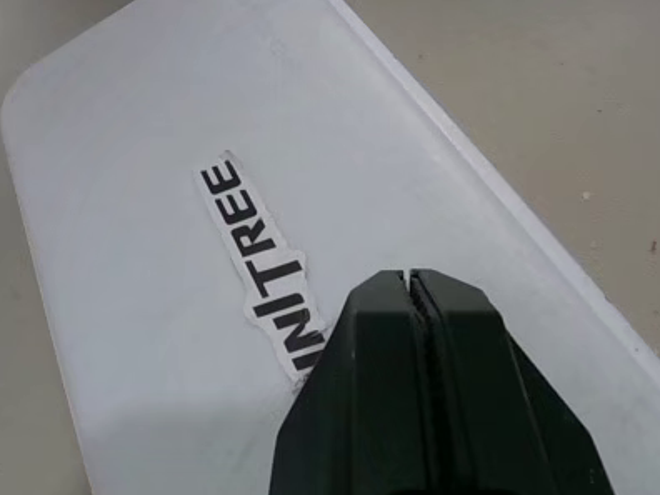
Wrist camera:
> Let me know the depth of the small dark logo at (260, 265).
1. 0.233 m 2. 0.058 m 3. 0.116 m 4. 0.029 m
3
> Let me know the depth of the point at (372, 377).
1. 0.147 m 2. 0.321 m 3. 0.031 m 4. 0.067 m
4
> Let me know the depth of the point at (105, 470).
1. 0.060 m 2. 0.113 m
2
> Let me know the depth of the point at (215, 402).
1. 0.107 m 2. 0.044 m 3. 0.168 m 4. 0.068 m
1
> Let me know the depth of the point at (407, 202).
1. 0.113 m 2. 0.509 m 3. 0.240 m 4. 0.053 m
1
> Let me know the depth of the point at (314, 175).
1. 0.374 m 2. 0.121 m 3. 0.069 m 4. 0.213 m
2
